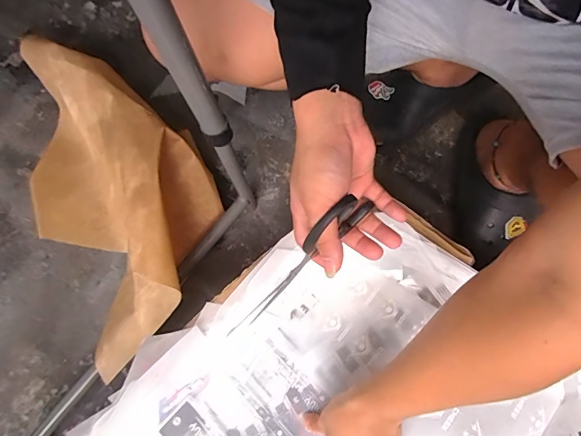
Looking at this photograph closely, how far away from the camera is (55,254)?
667 mm

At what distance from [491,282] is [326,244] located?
12.4 centimetres

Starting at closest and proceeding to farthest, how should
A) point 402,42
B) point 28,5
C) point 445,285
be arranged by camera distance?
point 402,42 < point 445,285 < point 28,5

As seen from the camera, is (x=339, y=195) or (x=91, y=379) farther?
(x=91, y=379)

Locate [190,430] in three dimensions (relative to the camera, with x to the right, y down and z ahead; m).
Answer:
(-0.120, 0.258, 0.498)

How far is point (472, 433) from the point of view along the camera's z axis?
40.6 cm

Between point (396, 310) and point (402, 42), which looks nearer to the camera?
point (402, 42)

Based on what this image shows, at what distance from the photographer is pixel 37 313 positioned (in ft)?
2.10

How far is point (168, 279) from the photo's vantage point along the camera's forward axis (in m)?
0.47

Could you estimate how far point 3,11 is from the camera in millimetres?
839

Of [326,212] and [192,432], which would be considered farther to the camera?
[192,432]

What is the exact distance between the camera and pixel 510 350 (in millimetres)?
250

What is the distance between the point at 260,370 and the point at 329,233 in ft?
0.92

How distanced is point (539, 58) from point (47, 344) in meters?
0.72

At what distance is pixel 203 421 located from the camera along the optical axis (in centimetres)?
50.0

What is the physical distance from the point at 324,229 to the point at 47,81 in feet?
2.00

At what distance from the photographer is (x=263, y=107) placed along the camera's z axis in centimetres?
71.4

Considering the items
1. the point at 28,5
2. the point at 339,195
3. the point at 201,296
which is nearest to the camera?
the point at 339,195

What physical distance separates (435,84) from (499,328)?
43.6 centimetres

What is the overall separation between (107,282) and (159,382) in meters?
0.24

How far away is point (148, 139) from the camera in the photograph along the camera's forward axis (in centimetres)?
50.8

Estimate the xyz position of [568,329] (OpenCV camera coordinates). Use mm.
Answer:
(158, 63, 219)

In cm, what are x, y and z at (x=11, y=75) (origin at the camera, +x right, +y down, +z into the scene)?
(-52.4, -26.9, 80.0)
